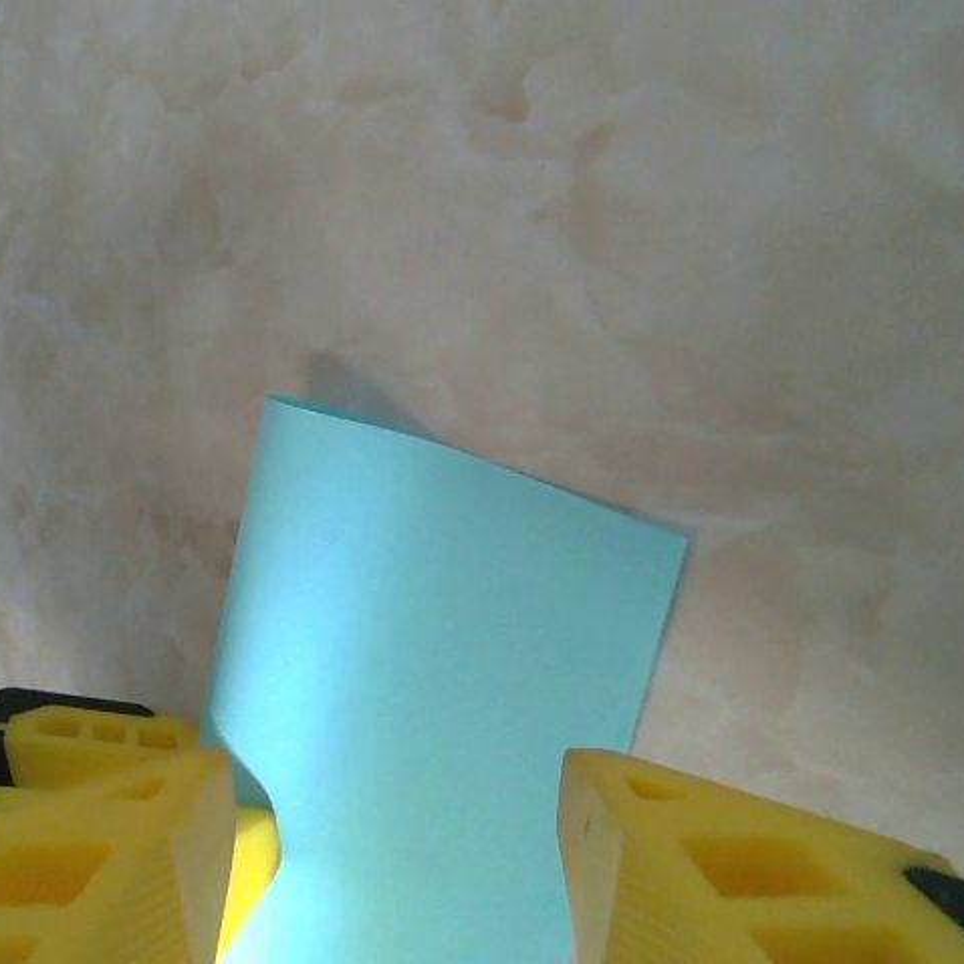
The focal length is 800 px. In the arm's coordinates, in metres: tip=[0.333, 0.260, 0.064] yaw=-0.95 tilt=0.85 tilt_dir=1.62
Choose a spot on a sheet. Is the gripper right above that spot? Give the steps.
Sheet: pixel (444, 662)
Spot straight below the gripper: (616, 693)
Gap right in the picture ≈ -0.034 m
Gap up in the picture ≈ 0.001 m
Picture right, in the arm's axes = (cos(yaw), sin(yaw)) = (cos(-0.95), sin(-0.95)) = (0.582, -0.813)
Picture up, in the arm's axes = (-sin(yaw), cos(yaw)) = (0.813, 0.582)
Move = gap right · picture right + gap up · picture up = -0.034 · (0.582, -0.813) + 0.001 · (0.813, 0.582) = (-0.019, 0.028) m
New position = tip + move = (0.333, 0.260) + (-0.019, 0.028) = (0.314, 0.288) m
Length of the move = √((-0.019)² + 0.028²) = 0.034 m
Lined up (within 0.02 m)? 0.034 ≥ 0.02, so no
